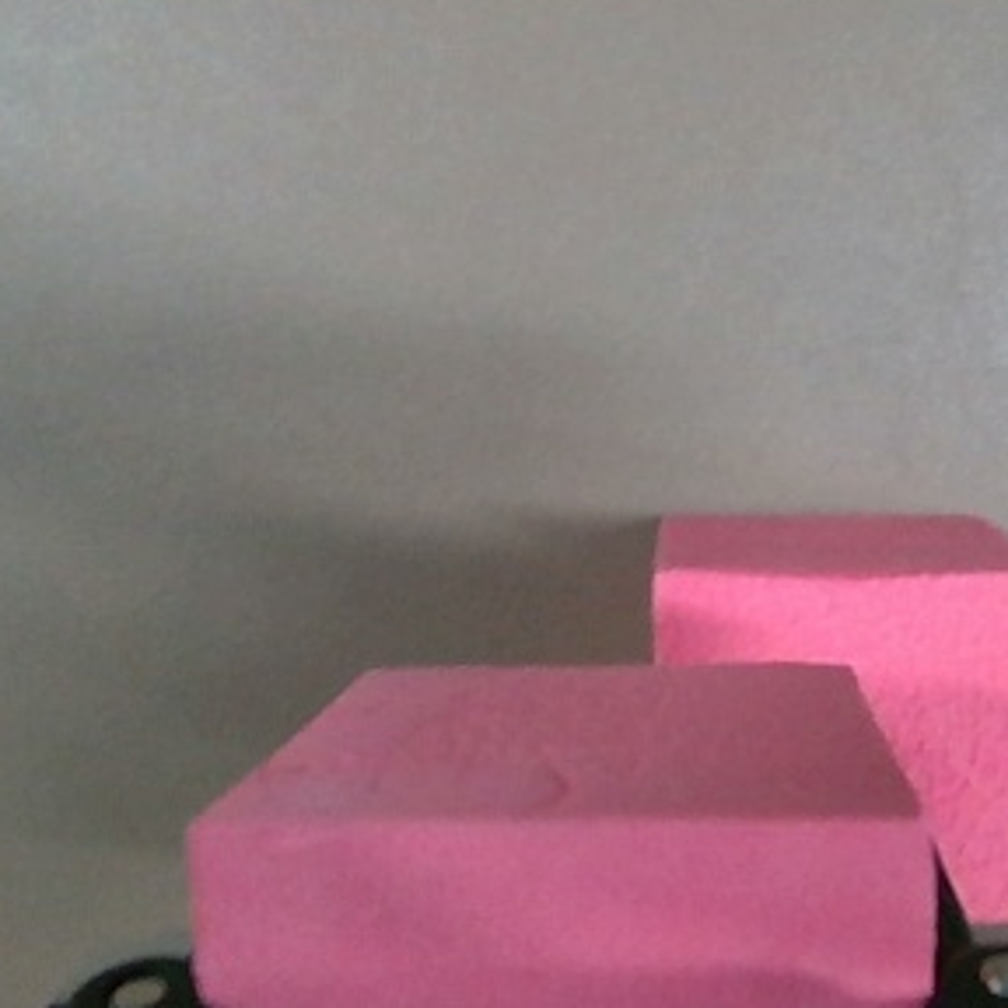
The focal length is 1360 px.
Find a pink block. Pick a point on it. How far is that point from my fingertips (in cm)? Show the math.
Where the fingertips would meet: pixel (608, 838), depth ≈ 16.4 cm
Pink block: pixel (537, 918), depth ≈ 10.9 cm
Forward = object depth - fingertip depth = 10.9 - 16.4 = -5.5 cm
Right of the fingertips ≈ -0.2 cm
Down from the fingertips ≈ -1.3 cm
Total distance = √(forward² + right² + down²) = √((-5.5)² + (-0.2)² + (-1.3)²) = 5.7 cm
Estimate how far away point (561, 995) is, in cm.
10.9
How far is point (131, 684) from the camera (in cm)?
25.4
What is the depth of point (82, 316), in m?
0.253
